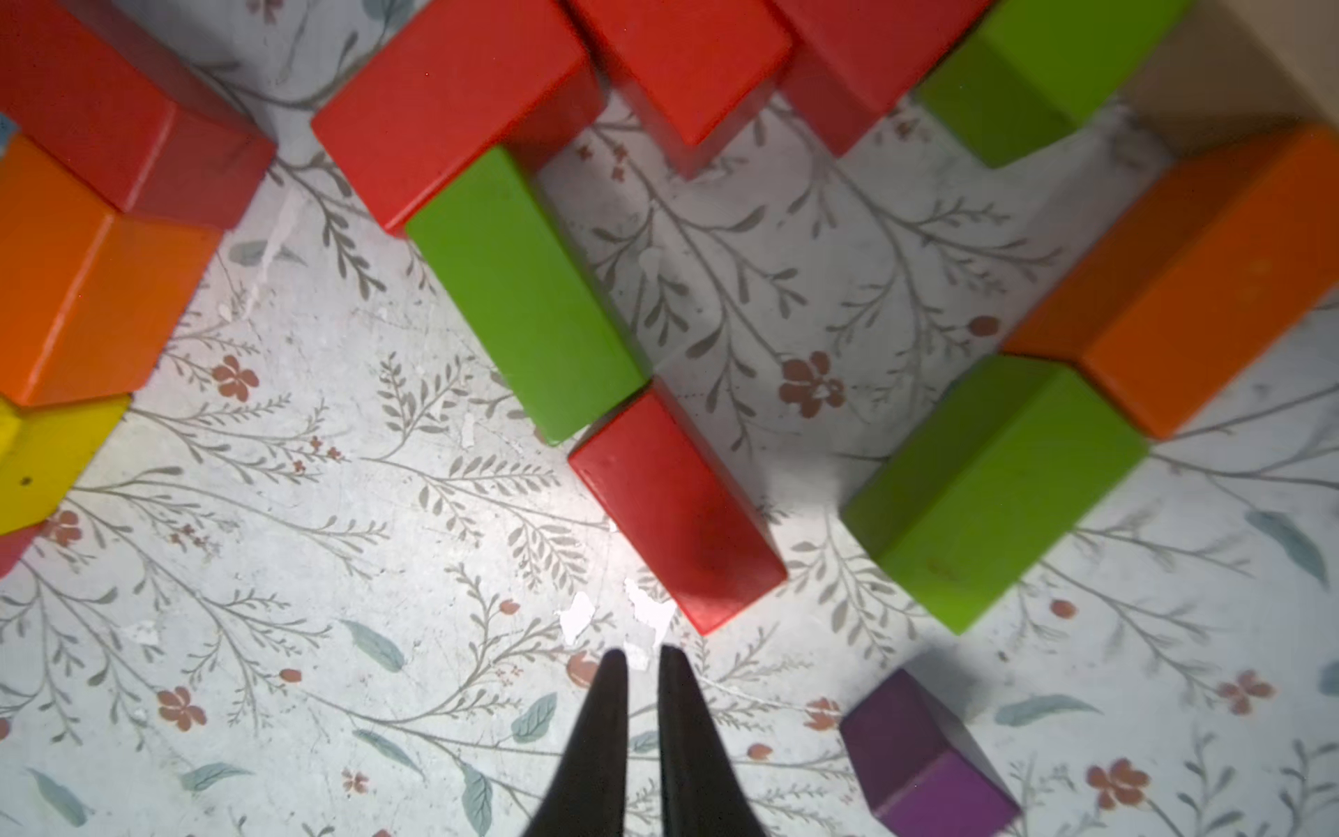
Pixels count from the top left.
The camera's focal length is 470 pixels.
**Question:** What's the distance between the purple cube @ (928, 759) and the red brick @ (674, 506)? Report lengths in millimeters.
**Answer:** approx. 96 mm

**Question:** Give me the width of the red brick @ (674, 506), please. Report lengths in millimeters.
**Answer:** approx. 28 mm

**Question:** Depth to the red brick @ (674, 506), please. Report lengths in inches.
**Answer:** approx. 4.7 in

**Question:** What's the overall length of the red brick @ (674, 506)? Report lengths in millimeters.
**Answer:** approx. 57 mm

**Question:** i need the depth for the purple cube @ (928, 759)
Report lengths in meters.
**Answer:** approx. 0.127 m

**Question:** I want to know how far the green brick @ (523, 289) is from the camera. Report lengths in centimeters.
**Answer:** approx. 10.9 cm

